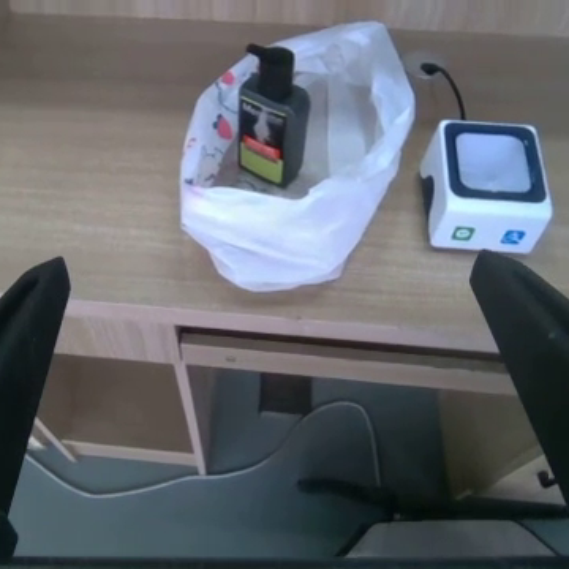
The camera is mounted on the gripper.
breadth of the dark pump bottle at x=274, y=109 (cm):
6.5
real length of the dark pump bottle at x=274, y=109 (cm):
12.7
